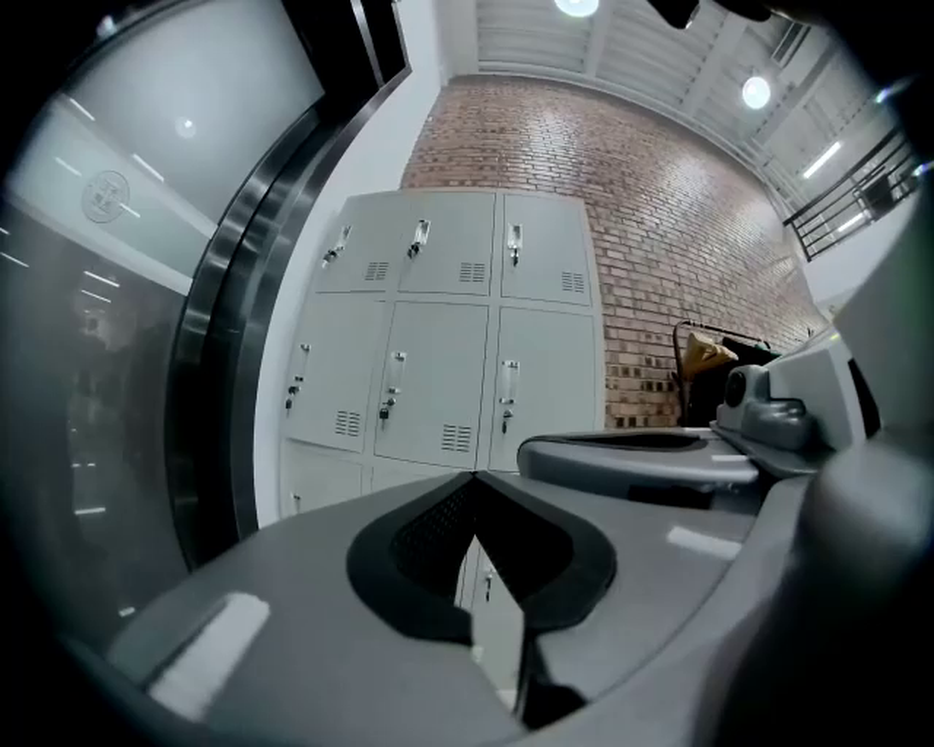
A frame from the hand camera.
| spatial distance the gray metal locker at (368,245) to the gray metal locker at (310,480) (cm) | 73.8 |
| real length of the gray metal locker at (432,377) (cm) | 40.9 |
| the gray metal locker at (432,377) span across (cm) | 25.5 |
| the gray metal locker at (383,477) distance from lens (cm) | 50.6 |
